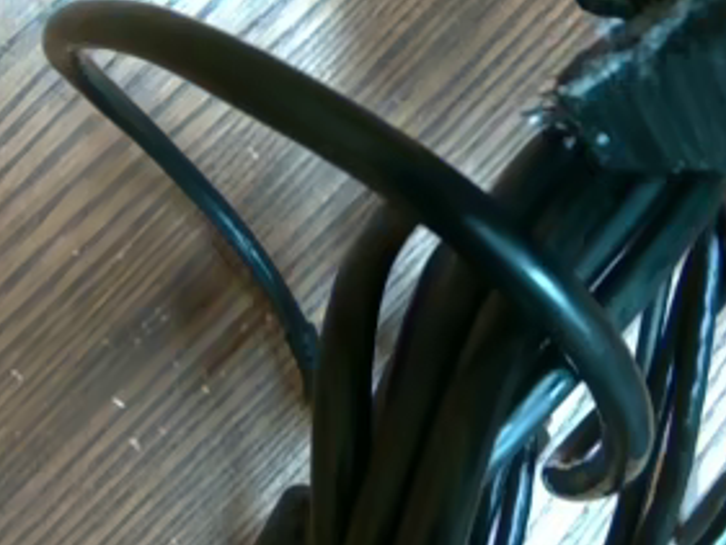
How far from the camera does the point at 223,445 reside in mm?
204

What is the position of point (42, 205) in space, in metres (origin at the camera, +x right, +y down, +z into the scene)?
(-0.069, -0.015, 0.183)

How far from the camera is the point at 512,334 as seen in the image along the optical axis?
0.07 metres

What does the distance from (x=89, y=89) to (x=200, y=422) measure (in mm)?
84

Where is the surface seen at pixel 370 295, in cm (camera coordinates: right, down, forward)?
(0.1, 0.2, 7.9)

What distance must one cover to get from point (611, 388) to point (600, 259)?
13mm

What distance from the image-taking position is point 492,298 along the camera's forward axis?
72mm

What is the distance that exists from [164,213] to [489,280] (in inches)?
5.22

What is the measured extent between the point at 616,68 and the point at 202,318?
0.456 ft

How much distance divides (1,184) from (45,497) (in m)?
0.07

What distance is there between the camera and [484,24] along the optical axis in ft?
0.64

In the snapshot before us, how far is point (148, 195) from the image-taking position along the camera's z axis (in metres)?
0.19

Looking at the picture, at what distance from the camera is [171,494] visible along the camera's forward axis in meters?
0.20

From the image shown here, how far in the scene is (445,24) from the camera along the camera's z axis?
0.637 feet

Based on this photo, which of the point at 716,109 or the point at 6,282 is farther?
the point at 6,282

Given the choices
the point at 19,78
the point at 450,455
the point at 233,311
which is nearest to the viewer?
the point at 450,455

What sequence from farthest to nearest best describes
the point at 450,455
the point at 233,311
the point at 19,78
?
the point at 233,311
the point at 19,78
the point at 450,455

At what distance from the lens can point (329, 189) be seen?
19.7cm

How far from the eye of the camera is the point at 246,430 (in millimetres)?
204

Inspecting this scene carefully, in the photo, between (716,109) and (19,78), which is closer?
(716,109)

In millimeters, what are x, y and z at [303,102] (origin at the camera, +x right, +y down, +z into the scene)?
(-5, -13, 65)

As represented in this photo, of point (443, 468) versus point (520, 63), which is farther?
point (520, 63)

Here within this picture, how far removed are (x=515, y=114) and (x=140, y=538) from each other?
0.14 metres
